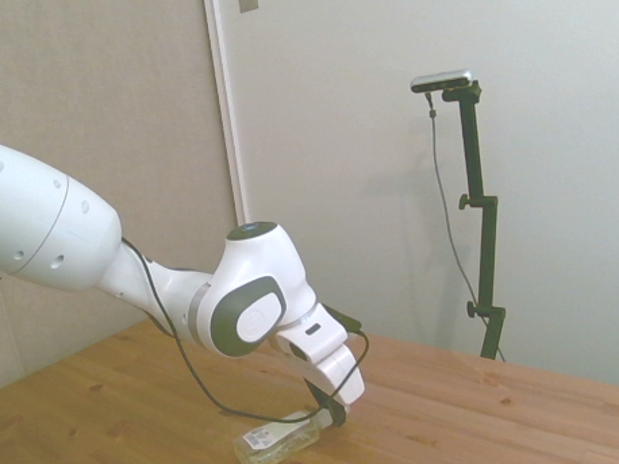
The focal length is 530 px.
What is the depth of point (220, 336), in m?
0.620
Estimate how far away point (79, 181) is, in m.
0.514
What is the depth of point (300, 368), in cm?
78.0
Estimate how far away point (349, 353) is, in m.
0.690
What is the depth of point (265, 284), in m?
0.647
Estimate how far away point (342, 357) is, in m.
0.687
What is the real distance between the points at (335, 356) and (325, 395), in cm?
11.7
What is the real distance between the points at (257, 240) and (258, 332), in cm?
11.2
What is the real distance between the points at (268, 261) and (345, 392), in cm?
19.8
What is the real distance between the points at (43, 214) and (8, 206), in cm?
2.9
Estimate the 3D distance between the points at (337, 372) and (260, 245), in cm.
19.0
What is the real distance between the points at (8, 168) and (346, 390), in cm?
47.0
